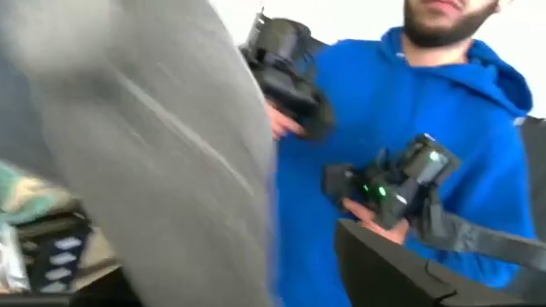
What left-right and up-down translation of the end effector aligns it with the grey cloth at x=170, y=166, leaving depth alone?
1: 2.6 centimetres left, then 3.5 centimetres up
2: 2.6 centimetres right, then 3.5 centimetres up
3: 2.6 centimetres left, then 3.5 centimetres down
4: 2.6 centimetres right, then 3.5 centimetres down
1
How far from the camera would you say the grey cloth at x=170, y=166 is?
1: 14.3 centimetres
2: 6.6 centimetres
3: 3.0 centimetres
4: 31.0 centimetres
2
